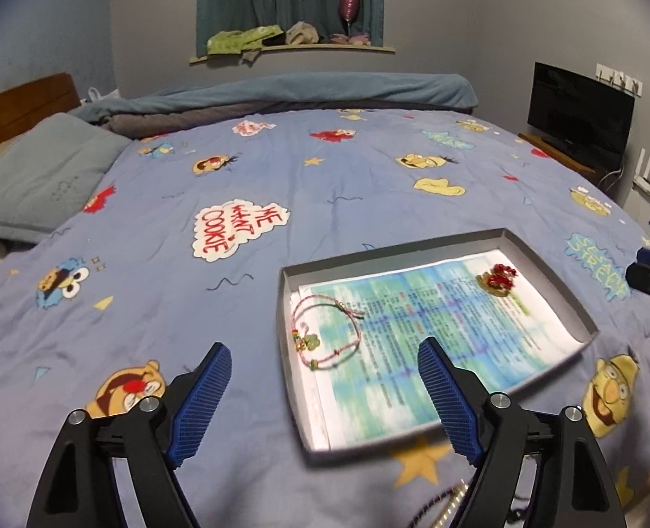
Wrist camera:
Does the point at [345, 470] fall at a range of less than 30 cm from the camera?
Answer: Yes.
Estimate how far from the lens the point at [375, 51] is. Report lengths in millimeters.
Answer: 1806
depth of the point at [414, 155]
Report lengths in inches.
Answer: 24.3
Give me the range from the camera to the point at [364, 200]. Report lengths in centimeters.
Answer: 45.2
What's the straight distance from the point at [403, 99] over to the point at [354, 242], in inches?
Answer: 39.0
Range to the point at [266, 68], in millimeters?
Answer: 1773
